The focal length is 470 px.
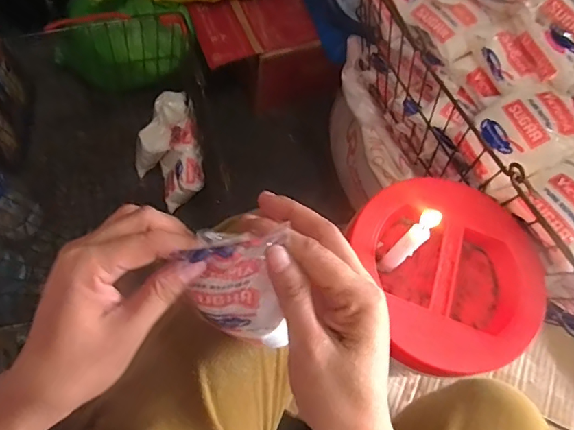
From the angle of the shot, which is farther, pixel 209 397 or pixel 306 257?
pixel 209 397

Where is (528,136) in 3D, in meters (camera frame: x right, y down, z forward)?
(0.210, -0.070, 0.424)

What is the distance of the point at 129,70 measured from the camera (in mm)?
822

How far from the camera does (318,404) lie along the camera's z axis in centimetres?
23.9

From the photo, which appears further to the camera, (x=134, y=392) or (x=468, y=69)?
(x=468, y=69)

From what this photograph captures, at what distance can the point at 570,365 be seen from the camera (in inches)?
25.19

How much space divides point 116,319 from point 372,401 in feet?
0.43

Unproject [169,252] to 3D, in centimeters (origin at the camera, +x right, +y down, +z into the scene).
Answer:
(-6.3, 1.9, 24.5)

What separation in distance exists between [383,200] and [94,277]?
0.848 feet

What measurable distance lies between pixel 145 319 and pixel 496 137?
350mm

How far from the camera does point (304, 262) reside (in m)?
0.25

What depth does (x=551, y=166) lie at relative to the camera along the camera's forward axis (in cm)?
42.6

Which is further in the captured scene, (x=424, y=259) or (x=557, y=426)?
(x=557, y=426)

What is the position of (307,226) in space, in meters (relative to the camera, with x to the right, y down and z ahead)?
(0.011, 0.006, 0.276)

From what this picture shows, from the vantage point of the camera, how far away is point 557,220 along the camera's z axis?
0.40 m

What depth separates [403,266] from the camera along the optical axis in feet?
1.38

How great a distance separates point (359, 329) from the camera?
241 mm

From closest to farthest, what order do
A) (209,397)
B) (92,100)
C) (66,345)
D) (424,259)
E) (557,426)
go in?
(66,345)
(209,397)
(424,259)
(557,426)
(92,100)

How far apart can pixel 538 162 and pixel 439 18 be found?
0.578 feet

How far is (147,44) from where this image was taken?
78.4cm

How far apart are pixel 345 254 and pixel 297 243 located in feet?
0.12

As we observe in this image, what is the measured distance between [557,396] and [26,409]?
60.9cm

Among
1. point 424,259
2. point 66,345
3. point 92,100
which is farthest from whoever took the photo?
point 92,100
